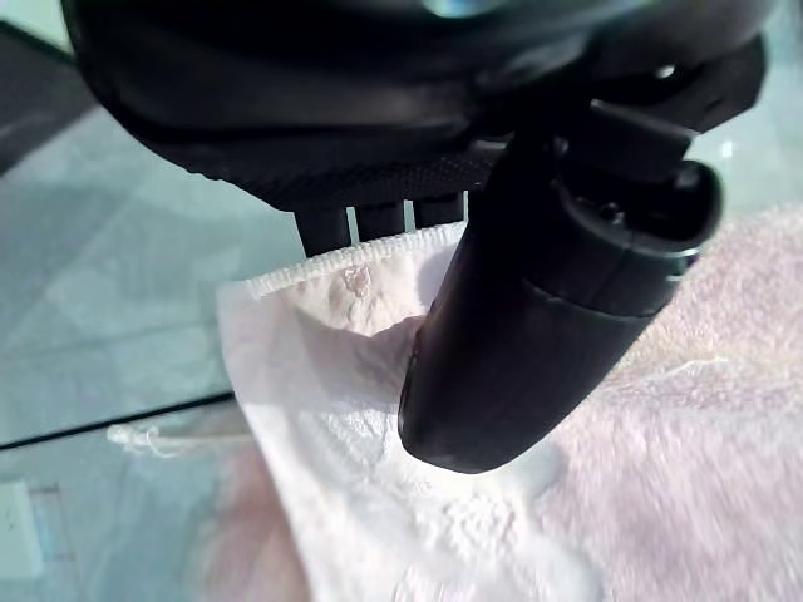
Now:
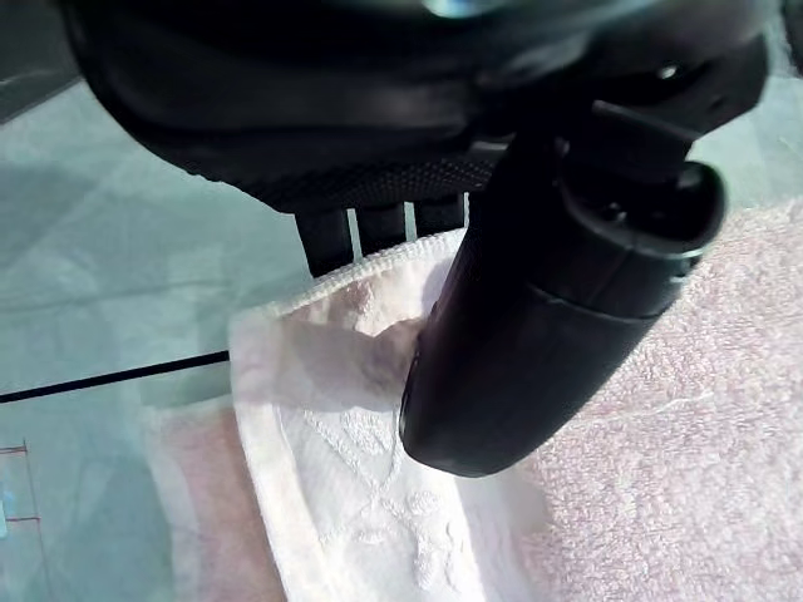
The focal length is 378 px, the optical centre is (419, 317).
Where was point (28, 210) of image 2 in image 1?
[40, 256]
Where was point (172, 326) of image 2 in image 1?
[186, 364]
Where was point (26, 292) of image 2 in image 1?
[46, 337]
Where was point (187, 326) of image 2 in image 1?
[199, 364]
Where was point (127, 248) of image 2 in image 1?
[137, 290]
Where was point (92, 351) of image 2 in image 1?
[112, 392]
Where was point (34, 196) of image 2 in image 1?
[45, 242]
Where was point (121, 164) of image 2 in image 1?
[124, 208]
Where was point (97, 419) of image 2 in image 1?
[122, 457]
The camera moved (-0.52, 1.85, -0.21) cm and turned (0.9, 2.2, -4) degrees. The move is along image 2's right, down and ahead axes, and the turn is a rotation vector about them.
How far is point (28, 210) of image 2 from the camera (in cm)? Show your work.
In image 1: (40, 256)
Lens distortion: small
Without the rotation = (40, 256) rotated by (-0.9, -2.2, 4) degrees = (16, 232)
Disparity in y = 232 - 210 = 22 px
Pixels from centre = 232 - 317 = -85 px
Depth = (focal length · move down - pixels from centre · move ahead) / disparity = (378 · 1.85 - (-85) · (-0.21)) / 22 = (699.3 - 17.85) / 22 = 681.45 / 22 = 31.0 cm
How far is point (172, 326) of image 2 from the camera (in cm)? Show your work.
In image 1: (186, 364)
Lens distortion: small
Without the rotation = (186, 364) rotated by (-0.9, -2.2, 4) degrees = (162, 354)
Disparity in y = 354 - 326 = 28 px
Pixels from centre = 354 - 317 = 37 px
Depth = (focal length · move down - pixels from centre · move ahead) / disparity = (378 · 1.85 - 37 · (-0.21)) / 28 = (699.3 - (-7.77)) / 28 = 707.07 / 28 = 25.3 cm
